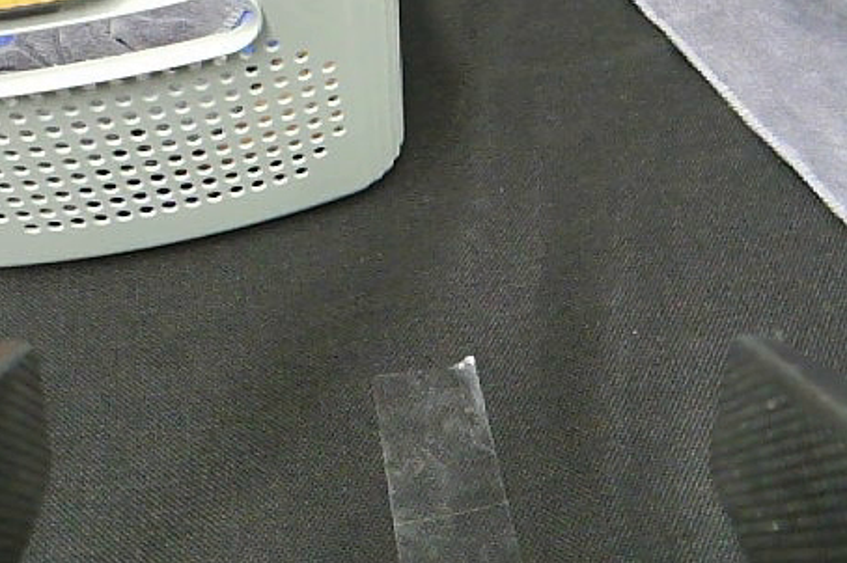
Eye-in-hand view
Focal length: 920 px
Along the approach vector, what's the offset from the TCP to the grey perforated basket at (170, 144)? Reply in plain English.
26.4 cm more.
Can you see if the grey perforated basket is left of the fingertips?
yes
